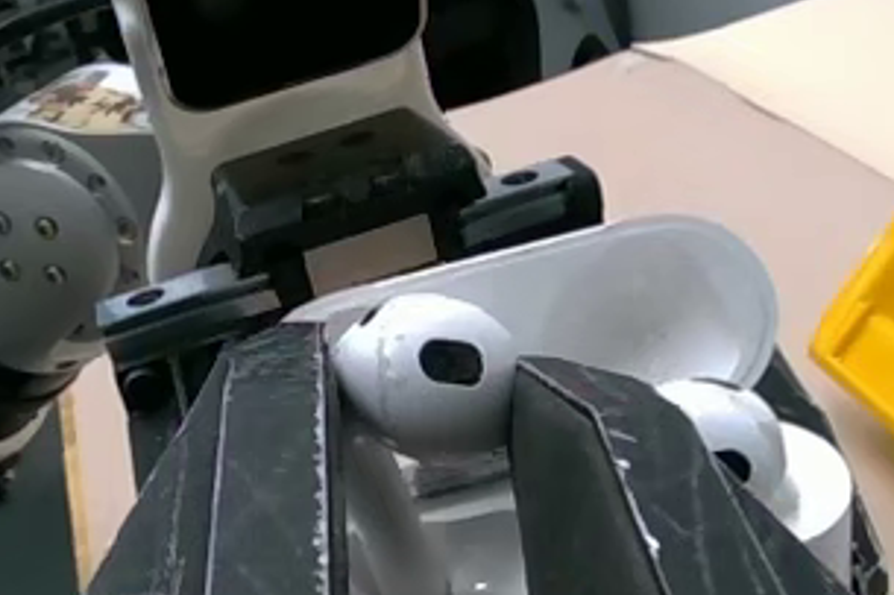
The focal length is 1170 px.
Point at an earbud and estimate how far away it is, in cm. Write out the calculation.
Location: (426, 367)
Opposite edges: (425, 294), (425, 458)
Size in pixels = 458 - 294 = 164 px
True size ≈ 1.4 cm
Distance = focal length · true size / size in pixels = 1170 · 1.4 / 164 = 10.0 cm
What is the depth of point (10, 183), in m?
0.258
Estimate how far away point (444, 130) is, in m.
0.186
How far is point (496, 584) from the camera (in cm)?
11.5
